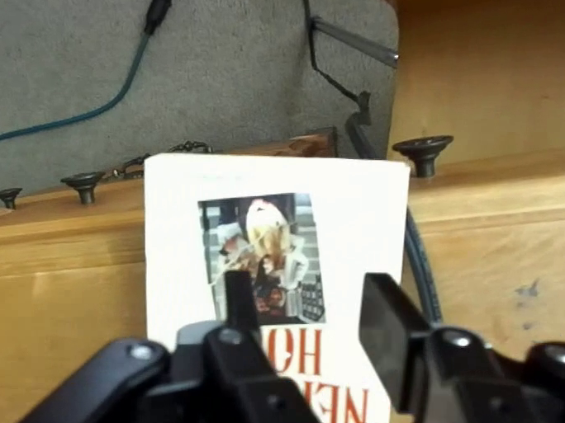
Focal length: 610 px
Depth-wise, of point (45, 241) and point (564, 248), the nearer is point (564, 248).
The distance between the lens and point (454, 386) is 106 mm.
The 3D distance between point (45, 241) and point (75, 416) comes to 229 mm.
Of the pair point (206, 65) and point (75, 416), the one farther out is point (206, 65).
The distance from the camera to point (551, 232) is 251 mm.
